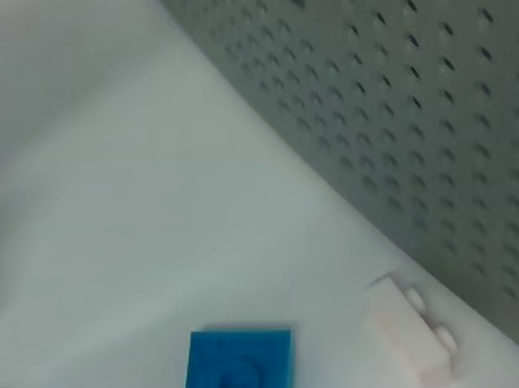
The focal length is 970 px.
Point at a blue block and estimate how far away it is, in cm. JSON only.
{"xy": [240, 369], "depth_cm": 30.0}
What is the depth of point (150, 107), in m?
0.373
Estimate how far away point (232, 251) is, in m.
0.333
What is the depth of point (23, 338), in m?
0.342
